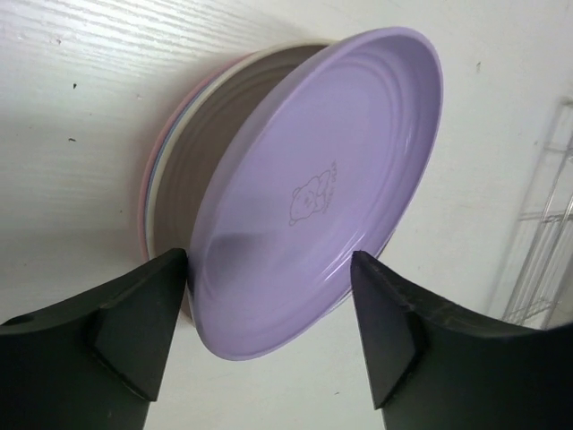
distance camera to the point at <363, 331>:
5 in
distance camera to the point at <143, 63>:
7 in
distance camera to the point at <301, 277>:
8 in
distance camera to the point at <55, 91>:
7 in
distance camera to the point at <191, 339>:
10 in
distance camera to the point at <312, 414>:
15 in
